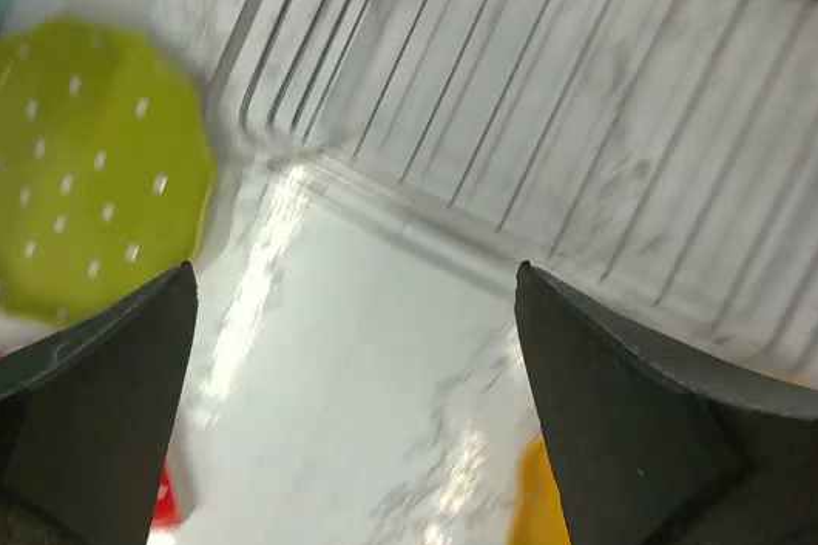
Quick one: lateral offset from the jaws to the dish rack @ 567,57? 12.0 centimeters to the right, more or less.
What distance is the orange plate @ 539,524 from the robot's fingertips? My estimate: 26.9 centimeters.
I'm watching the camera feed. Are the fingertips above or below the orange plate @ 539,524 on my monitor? In the photo, the fingertips are above the orange plate @ 539,524.
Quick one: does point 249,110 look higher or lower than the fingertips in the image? In the image, point 249,110 appears higher than the fingertips.
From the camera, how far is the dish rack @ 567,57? About 34.4 centimeters from the camera.
